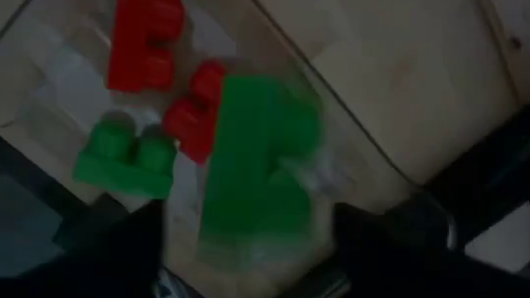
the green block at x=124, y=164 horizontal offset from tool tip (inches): 3 left
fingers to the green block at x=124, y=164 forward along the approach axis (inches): 4
